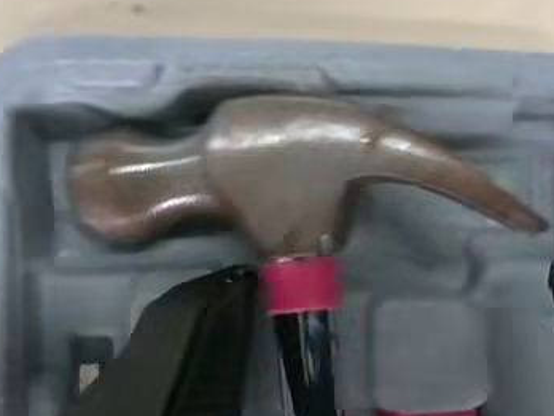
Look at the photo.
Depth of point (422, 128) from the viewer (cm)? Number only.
10.8
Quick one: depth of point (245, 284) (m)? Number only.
0.101
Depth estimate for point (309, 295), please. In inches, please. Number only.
3.9
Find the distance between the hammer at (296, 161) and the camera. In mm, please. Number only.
99
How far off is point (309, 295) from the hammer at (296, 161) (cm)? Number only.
2.1
